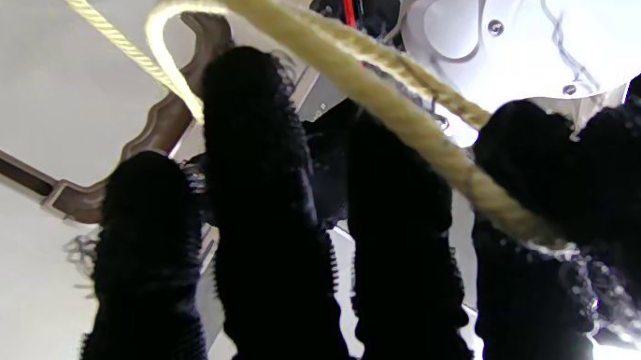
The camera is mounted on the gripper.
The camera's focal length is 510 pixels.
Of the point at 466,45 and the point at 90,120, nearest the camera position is the point at 466,45.
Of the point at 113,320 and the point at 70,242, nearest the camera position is the point at 113,320.
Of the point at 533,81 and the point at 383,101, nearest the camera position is the point at 383,101.
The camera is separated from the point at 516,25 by 8 inches.
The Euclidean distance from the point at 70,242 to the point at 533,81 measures 15 inches.
